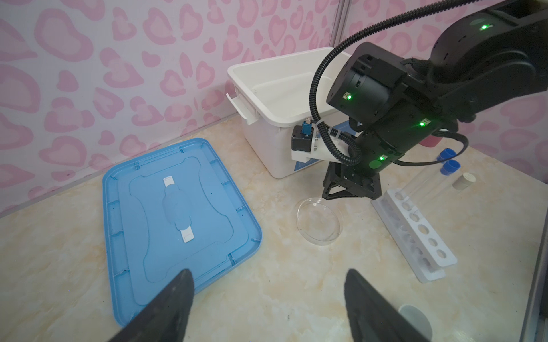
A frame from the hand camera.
vector from the fingertips to the blue lid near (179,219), camera axes (x right, y down, z forward), in mm?
Answer:
(-170, 39, 285)
